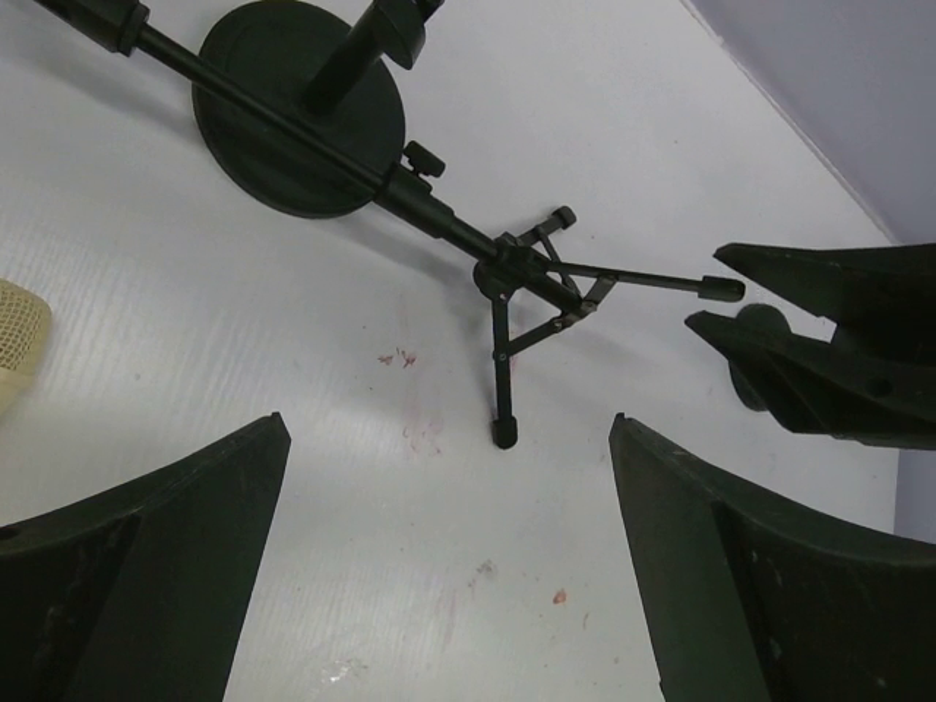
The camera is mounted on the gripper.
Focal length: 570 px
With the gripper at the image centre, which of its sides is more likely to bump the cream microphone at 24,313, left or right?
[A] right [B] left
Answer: B
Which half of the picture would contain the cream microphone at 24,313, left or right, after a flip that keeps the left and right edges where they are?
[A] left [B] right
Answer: A
